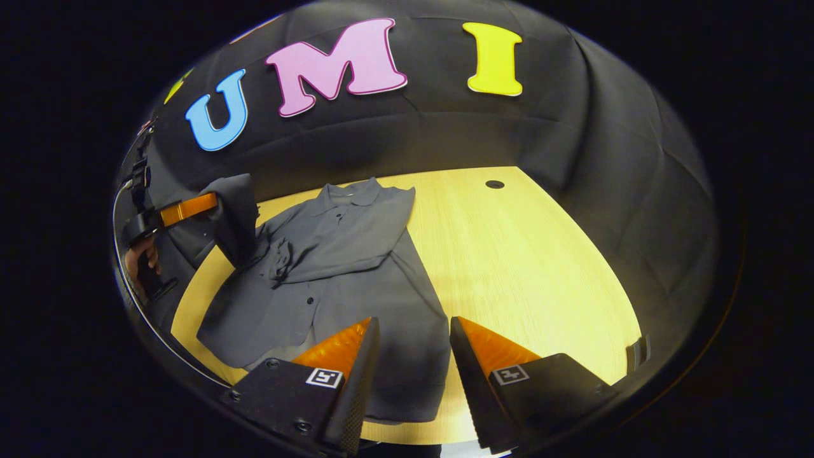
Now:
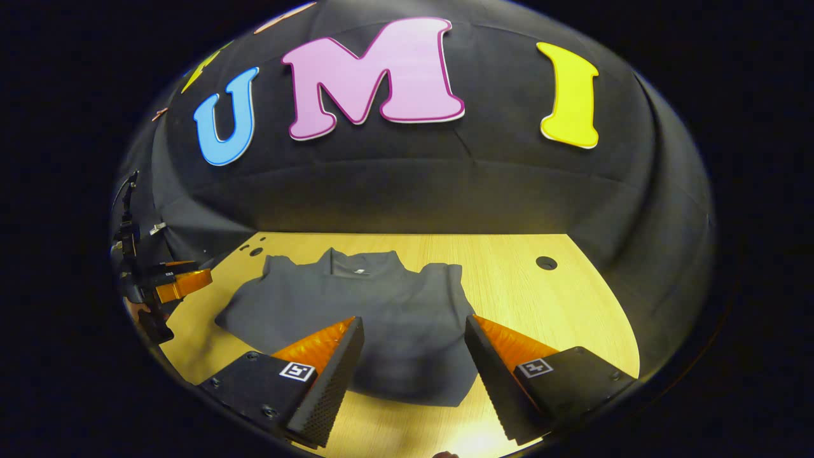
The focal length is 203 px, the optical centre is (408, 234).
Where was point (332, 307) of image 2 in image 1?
[327, 230]
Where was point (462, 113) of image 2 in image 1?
[405, 82]
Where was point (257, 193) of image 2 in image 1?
[253, 165]
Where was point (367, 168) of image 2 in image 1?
[342, 130]
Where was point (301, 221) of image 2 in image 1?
[292, 183]
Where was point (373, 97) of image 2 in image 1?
[341, 80]
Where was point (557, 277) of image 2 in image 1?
[502, 192]
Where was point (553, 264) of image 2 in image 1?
[500, 185]
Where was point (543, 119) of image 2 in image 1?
[469, 79]
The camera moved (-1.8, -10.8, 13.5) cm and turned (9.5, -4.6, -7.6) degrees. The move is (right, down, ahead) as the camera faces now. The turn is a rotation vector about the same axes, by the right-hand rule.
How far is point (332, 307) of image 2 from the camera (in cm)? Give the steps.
In image 1: (327, 230)
Lens distortion: too large to triangulate
Estimated depth ≈ 33.4 cm
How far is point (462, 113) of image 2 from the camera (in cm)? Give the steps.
In image 1: (405, 82)
Lens distortion: too large to triangulate
Estimated depth ≈ 29.4 cm
